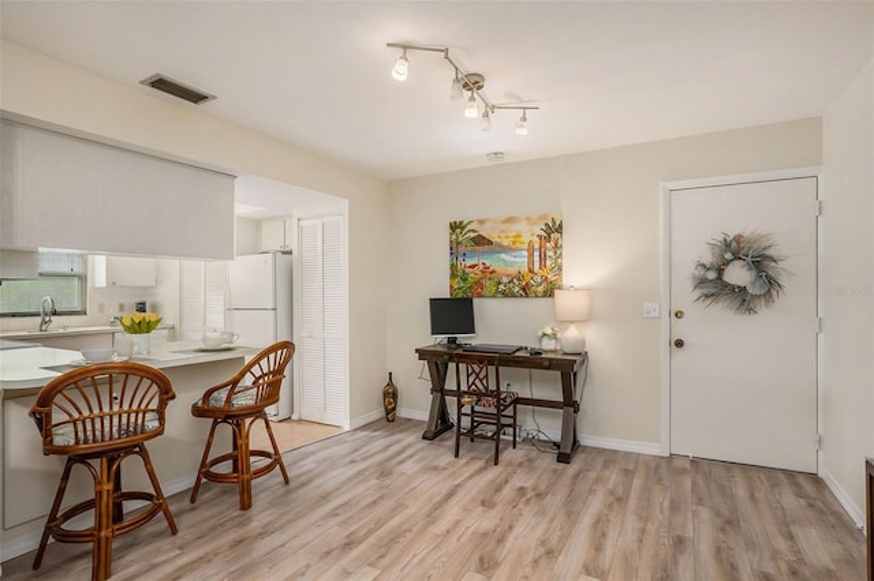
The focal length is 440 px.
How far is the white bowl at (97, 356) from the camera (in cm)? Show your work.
Edge pixels: (81, 355), (114, 355)
True size ≈ 19.0 cm
Size in the image = 114 − 81 = 33 px
Depth = focal length × true size / size in the image = 440 × 19.0 / 33 = 253.3 cm
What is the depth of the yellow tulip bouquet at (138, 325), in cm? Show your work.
Edge pixels: (119, 321), (161, 321)
True size ≈ 28.3 cm
Size in the image = 161 − 119 = 42 px
Depth = focal length × true size / size in the image = 440 × 28.3 / 42 = 296.5 cm
